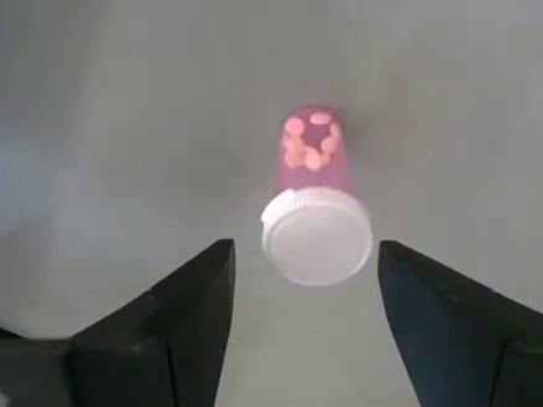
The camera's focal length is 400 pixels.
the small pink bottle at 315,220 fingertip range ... 2 cm.
